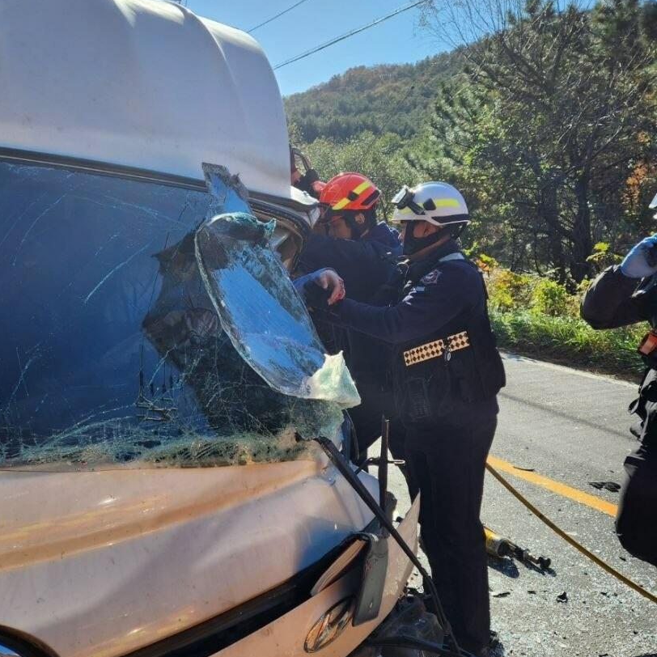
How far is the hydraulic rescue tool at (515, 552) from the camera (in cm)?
378.1
